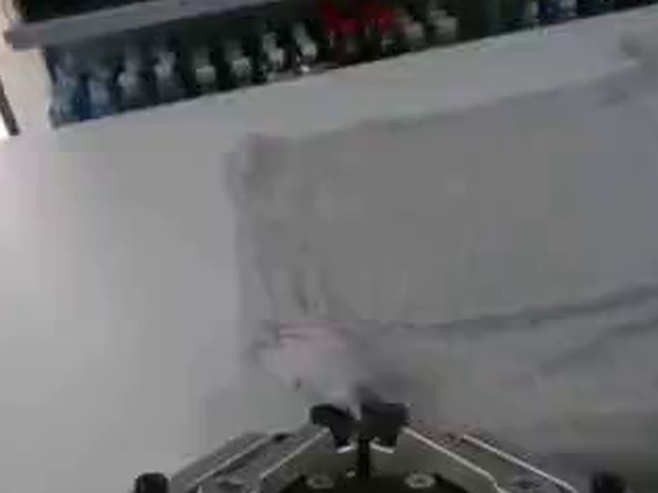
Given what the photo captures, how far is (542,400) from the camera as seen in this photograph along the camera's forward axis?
0.873 ft

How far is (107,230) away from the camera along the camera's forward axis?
0.442 meters

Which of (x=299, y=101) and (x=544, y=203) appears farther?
(x=299, y=101)

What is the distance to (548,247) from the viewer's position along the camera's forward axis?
0.364 metres

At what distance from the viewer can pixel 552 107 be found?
0.499m

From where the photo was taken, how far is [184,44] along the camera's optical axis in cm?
151.1

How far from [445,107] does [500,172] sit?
11.4 centimetres

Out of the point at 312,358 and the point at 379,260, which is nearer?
the point at 312,358

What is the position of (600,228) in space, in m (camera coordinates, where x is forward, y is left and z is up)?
(0.373, -0.146, 0.010)

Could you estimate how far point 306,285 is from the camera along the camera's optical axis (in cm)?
36.4

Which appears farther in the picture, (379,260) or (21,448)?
(379,260)

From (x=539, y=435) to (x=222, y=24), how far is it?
4.722ft

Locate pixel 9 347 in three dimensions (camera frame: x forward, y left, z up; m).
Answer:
(0.356, 0.167, -0.053)

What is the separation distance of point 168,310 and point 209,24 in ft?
4.228

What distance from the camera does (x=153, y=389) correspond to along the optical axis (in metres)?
0.315

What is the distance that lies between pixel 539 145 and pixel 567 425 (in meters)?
0.249

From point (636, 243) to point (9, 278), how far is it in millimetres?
355

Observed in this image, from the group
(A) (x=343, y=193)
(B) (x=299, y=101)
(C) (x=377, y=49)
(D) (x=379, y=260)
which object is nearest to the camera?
(D) (x=379, y=260)

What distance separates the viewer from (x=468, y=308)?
1.085 feet

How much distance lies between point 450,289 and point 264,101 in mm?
307

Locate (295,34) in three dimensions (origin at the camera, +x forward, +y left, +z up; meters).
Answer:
(1.472, 0.072, 0.454)

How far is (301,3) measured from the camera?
4.981 feet

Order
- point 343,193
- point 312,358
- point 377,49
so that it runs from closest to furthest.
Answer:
point 312,358, point 343,193, point 377,49
